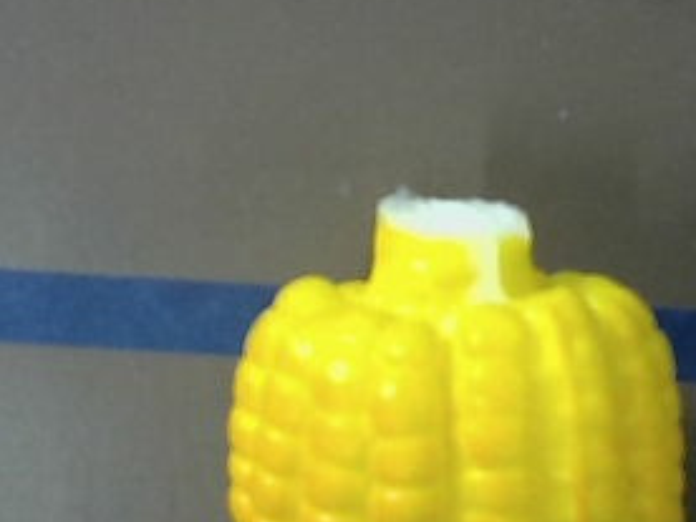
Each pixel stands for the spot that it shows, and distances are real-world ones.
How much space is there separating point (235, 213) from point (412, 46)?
0.103 feet

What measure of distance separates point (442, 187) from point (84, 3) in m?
0.051

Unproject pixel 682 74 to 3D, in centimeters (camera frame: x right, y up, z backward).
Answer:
(4.3, 2.4, -15.1)

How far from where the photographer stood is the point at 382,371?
4.58 inches

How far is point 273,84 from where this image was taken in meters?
0.153

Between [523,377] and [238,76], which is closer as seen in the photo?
[523,377]

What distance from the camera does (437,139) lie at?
153 mm

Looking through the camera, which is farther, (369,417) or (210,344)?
(210,344)

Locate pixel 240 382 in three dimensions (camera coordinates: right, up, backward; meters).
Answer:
(-0.012, -0.013, -0.130)

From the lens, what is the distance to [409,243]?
0.127 m

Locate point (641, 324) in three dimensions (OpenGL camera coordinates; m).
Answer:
(0.031, -0.007, -0.124)

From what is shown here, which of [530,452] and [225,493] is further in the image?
[225,493]

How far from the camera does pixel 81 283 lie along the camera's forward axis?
6.20 inches

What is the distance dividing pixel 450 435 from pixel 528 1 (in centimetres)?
6.3

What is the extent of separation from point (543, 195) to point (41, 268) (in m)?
0.067

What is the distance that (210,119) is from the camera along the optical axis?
0.505ft

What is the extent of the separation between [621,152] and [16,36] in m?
0.079

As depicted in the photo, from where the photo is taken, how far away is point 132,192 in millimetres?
156

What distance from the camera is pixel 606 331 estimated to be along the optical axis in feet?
0.392

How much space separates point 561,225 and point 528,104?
16mm

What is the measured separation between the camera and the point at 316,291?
129mm
